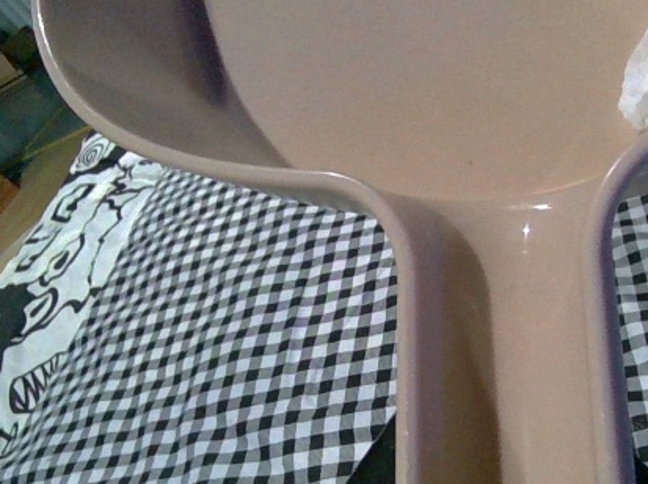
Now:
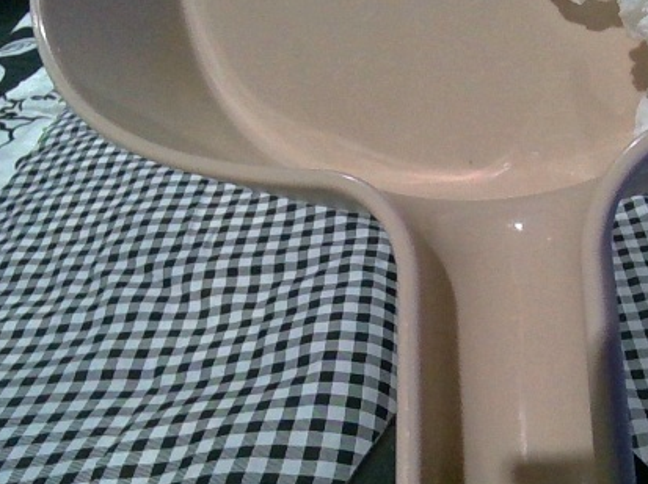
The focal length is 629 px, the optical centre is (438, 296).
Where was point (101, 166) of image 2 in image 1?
[187, 267]
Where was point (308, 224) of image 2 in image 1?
hidden
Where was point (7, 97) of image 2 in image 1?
[119, 165]
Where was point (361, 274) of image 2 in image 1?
hidden
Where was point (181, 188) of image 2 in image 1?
[276, 294]
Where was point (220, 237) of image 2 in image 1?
[328, 374]
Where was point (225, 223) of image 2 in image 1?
[333, 348]
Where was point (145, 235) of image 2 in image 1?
[235, 375]
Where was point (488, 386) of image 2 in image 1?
moved
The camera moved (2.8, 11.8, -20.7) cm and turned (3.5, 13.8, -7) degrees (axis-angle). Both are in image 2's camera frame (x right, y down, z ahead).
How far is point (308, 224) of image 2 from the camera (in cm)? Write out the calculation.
Match in image 1: hidden, so can't triangulate
Depth ≈ 59.2 cm
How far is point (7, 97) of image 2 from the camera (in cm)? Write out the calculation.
Match in image 1: (119, 165)
Lens distortion: too large to triangulate
Depth ≈ 111.4 cm
